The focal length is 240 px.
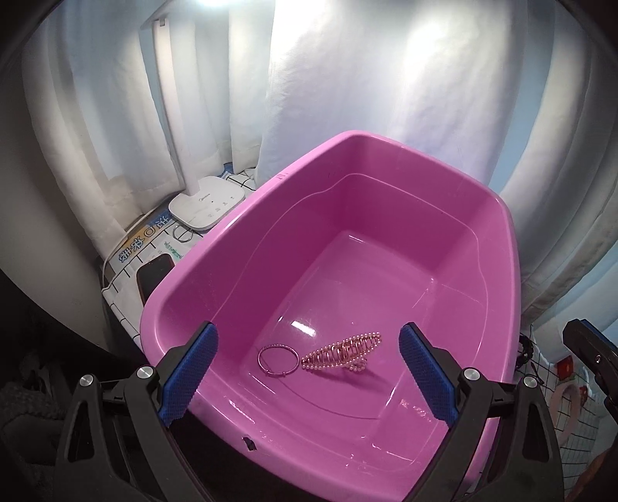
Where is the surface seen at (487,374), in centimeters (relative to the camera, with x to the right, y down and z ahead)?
(13.8, 8.9, 12.8)

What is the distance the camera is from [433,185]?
0.283 m

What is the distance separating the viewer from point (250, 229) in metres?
0.196

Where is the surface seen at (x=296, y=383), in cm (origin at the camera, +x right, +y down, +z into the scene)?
(-1.6, 15.7, 27.1)

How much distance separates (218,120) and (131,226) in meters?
0.306

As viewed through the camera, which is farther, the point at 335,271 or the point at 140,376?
the point at 335,271

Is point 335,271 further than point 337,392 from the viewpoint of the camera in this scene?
Yes

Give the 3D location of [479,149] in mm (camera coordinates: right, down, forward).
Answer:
(213, -137, 218)

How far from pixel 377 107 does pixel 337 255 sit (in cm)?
25.1

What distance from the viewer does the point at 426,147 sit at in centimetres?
27.6

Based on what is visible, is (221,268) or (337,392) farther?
(337,392)

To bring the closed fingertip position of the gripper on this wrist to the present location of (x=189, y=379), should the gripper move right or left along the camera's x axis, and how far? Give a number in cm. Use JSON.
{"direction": "left", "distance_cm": 4.7}

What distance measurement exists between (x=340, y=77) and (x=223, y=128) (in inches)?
12.56

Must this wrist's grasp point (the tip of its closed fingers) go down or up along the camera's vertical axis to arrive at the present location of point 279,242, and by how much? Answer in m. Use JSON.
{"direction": "up", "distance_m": 0.052}

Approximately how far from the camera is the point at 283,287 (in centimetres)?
31.0

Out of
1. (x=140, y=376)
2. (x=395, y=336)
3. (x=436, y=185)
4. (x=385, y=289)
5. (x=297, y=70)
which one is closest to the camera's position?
(x=140, y=376)

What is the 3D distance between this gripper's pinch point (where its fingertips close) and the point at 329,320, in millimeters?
202

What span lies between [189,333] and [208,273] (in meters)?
0.049

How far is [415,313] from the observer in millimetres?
335

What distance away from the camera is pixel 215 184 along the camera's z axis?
475 mm

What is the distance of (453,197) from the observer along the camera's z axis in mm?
274

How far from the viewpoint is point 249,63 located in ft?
0.994

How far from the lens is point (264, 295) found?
0.880 feet

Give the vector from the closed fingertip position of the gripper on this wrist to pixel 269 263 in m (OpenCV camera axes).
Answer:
(-0.042, -0.030, 0.119)

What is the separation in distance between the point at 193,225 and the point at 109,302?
0.734ft

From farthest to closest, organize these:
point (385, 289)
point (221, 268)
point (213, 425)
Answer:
point (385, 289) → point (221, 268) → point (213, 425)

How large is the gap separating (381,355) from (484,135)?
0.319 metres
